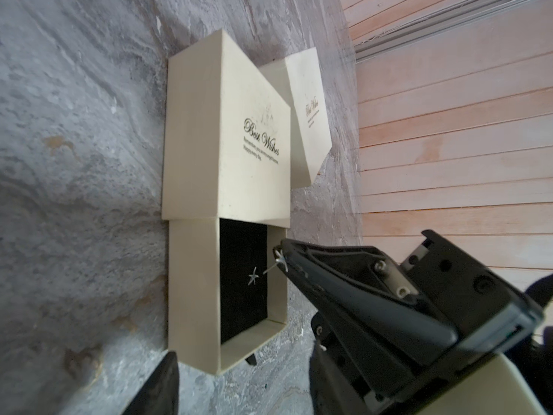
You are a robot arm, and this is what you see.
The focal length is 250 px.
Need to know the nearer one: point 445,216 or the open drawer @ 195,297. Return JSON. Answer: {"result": "open drawer @ 195,297"}
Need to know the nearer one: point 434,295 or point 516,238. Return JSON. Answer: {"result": "point 434,295"}
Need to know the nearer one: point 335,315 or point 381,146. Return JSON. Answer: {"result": "point 335,315"}
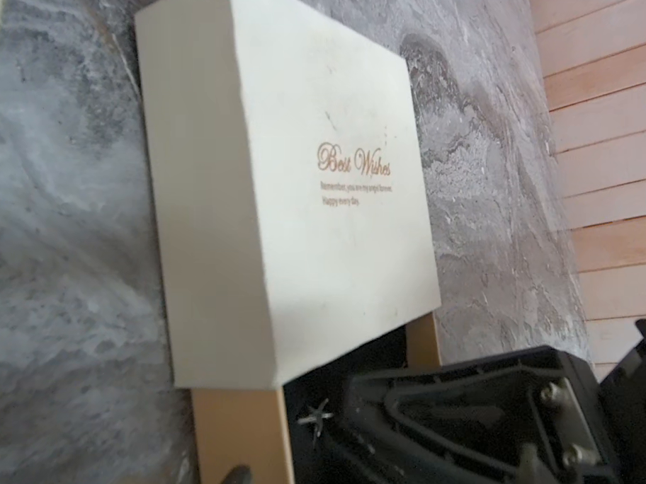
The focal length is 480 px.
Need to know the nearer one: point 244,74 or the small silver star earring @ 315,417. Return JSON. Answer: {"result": "point 244,74"}
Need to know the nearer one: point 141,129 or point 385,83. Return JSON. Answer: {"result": "point 141,129"}
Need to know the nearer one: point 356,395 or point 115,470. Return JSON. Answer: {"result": "point 115,470"}
